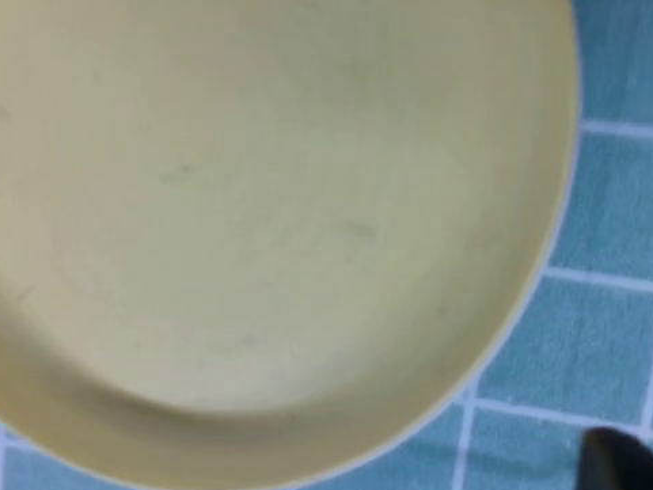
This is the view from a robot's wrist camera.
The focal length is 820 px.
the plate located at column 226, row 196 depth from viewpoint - 25 cm
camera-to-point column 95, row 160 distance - 26 cm
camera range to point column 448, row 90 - 24 cm
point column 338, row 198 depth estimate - 25 cm
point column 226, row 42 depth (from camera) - 25 cm
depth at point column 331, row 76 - 25 cm
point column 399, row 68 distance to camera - 24 cm
